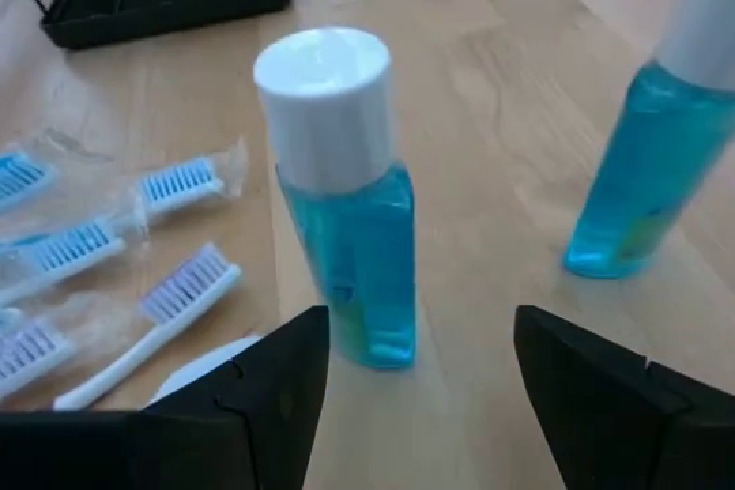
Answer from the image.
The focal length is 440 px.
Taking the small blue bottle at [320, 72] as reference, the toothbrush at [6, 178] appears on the left side in the photo.
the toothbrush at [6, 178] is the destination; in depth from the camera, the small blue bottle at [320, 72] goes farther
